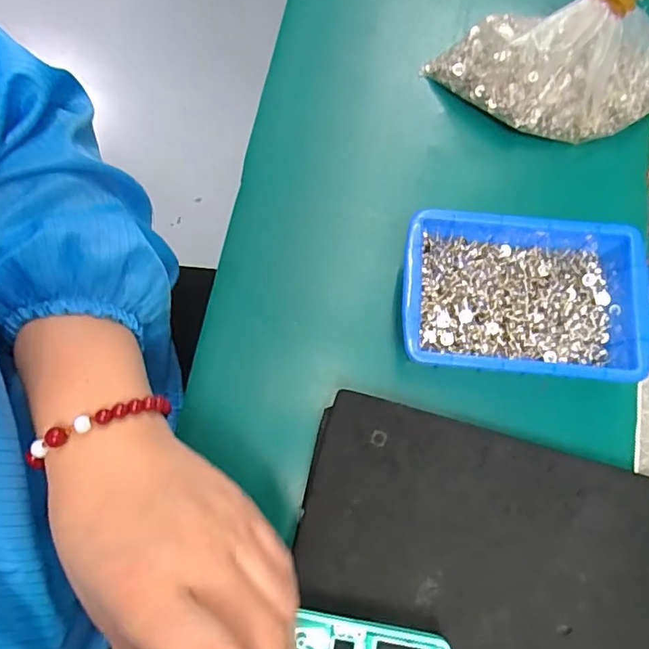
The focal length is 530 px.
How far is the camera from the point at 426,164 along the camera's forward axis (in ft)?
1.254

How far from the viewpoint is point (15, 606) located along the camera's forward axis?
25.7 cm

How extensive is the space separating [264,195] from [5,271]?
17.3 centimetres

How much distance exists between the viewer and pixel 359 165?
384mm

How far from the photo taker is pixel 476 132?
390mm

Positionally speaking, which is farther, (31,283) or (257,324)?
(257,324)

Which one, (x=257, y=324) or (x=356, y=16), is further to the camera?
(x=356, y=16)

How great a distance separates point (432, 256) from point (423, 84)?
0.158 meters

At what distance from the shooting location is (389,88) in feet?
1.357

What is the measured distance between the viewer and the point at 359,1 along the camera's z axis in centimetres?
43.5

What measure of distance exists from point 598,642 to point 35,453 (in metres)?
0.316

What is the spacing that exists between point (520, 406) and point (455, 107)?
22.8 cm

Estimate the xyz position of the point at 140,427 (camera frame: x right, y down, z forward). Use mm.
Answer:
(-90, 49, 270)

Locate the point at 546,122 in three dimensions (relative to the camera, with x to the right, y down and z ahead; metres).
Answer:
(0.163, -0.149, 0.377)

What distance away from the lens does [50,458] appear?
25.6 cm

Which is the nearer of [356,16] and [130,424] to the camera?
[130,424]

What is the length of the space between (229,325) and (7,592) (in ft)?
0.607

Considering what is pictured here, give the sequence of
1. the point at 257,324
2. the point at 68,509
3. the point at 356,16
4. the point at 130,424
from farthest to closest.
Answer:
1. the point at 356,16
2. the point at 257,324
3. the point at 130,424
4. the point at 68,509

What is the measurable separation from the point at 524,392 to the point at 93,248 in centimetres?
27.6

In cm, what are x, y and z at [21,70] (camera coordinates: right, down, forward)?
(-16.1, -13.7, 28.1)

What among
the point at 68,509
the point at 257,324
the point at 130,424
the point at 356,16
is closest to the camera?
the point at 68,509

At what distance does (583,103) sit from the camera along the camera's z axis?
0.370m

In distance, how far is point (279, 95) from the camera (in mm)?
412
